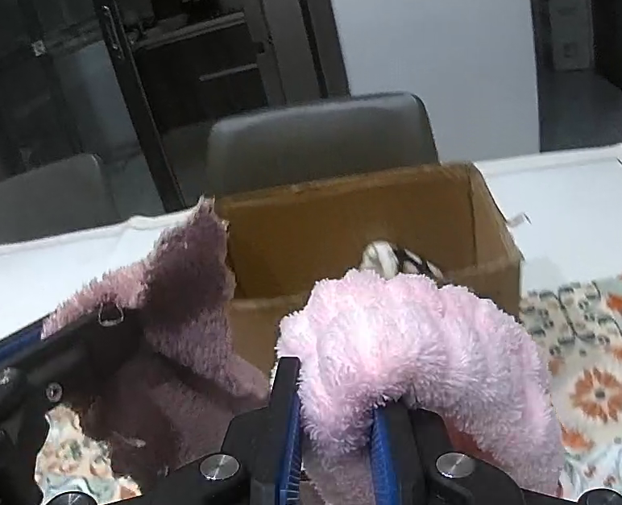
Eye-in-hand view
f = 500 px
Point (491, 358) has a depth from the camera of 10.0 centimetres.
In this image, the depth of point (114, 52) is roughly 151.4 centimetres.
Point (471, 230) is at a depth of 41.3 centimetres.
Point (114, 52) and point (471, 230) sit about 152.3 centimetres from each other.
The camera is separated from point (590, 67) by 300.3 centimetres.
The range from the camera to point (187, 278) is 14.4 centimetres.
